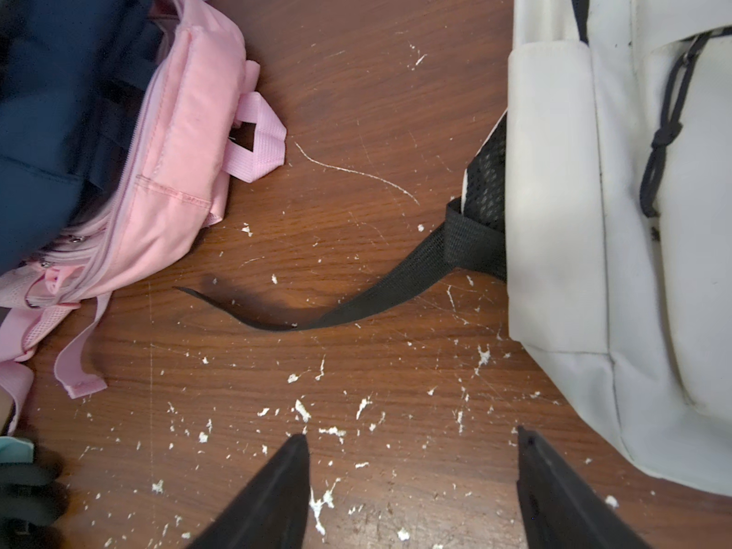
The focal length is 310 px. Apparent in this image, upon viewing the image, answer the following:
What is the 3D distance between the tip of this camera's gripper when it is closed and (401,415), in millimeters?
125

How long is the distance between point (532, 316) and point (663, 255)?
0.215 ft

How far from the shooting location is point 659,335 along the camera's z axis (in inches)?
5.25

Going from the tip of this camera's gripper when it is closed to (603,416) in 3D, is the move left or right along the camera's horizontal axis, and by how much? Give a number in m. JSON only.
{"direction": "right", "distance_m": 0.103}

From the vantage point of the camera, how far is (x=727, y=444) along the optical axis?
0.12 m

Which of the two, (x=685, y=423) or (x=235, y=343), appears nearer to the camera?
(x=685, y=423)

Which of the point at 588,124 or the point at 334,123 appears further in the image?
the point at 334,123

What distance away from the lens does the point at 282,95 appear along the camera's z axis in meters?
0.33

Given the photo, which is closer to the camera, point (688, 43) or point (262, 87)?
point (688, 43)

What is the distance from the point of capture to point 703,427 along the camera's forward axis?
12.4cm

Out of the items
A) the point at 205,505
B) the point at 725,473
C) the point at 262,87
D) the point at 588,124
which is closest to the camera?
the point at 725,473

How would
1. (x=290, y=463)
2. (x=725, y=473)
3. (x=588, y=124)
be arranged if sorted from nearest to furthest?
(x=290, y=463), (x=725, y=473), (x=588, y=124)

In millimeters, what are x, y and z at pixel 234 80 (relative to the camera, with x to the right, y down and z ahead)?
(-115, -160, 280)

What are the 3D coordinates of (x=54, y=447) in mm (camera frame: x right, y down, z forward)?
(-330, 172, 358)

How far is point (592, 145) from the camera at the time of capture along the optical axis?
0.16 metres

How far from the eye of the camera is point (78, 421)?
355 millimetres

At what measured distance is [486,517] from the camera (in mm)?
175

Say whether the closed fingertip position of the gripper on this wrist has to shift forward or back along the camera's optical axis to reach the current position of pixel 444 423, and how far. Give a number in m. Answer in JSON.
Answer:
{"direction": "forward", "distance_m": 0.104}

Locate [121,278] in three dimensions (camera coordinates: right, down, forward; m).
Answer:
(-0.218, 0.003, 0.295)

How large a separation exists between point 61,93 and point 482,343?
36.0 centimetres

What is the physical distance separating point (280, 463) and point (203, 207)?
0.860 feet

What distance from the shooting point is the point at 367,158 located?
0.27 metres

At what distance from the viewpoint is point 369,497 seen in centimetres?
20.5

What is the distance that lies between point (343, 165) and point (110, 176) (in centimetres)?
20.4

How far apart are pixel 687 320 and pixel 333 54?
345 mm

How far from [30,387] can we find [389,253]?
476mm

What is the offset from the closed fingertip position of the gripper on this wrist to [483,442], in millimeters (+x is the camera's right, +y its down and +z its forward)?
(65, 47, 91)
